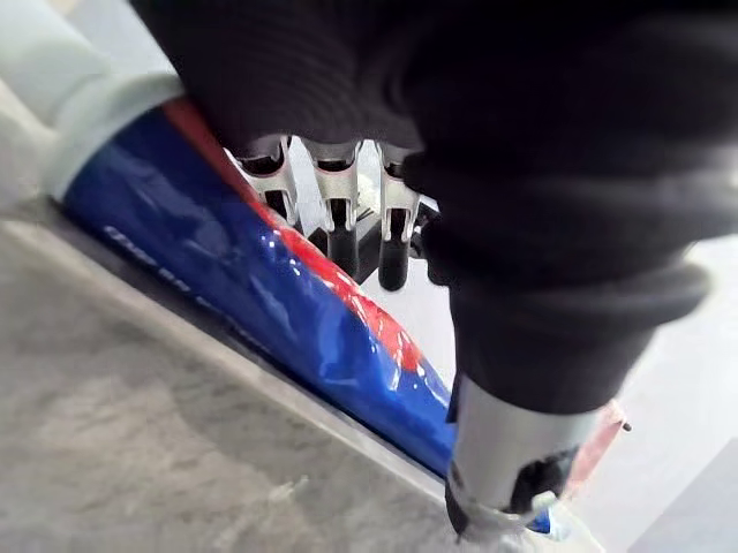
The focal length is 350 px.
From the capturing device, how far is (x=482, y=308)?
0.06 metres

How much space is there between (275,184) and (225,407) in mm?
83

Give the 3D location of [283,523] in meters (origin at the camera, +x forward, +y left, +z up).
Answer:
(0.101, 0.028, -0.069)

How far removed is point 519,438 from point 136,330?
3.59 inches

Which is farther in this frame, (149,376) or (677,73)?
(149,376)

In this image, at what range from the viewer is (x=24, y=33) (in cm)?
6.7

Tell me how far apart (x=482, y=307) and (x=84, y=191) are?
0.269 ft

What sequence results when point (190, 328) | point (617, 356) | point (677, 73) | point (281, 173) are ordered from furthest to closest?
1. point (281, 173)
2. point (190, 328)
3. point (617, 356)
4. point (677, 73)

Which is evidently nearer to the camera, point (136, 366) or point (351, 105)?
point (351, 105)

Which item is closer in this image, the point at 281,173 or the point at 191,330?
the point at 191,330

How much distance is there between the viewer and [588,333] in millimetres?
57

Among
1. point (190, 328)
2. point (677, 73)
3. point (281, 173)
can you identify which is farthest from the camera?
point (281, 173)

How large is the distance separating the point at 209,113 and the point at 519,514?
0.12 meters

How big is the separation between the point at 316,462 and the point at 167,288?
0.203 feet

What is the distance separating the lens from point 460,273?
0.06 m

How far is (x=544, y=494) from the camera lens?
0.09m

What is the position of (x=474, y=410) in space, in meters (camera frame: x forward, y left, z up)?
(0.076, -0.021, -0.027)

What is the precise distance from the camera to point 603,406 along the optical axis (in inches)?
2.80

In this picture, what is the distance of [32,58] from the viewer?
6.8 centimetres

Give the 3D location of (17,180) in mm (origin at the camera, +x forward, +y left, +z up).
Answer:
(70, 75, 22)

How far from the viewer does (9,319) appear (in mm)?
77

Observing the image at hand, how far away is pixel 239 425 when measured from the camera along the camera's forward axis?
9.0 centimetres
